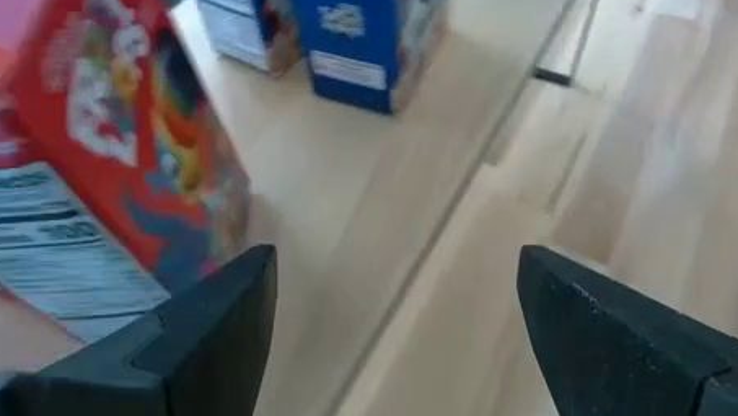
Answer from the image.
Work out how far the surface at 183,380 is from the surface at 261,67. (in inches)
8.2 inches
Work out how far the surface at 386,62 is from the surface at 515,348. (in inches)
7.8 inches
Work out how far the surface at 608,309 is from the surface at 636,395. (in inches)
0.5 inches
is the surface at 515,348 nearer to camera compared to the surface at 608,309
no
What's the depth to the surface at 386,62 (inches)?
8.1 inches
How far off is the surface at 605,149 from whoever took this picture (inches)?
15.8 inches
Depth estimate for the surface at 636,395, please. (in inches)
2.8 inches
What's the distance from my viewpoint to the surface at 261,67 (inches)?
9.8 inches
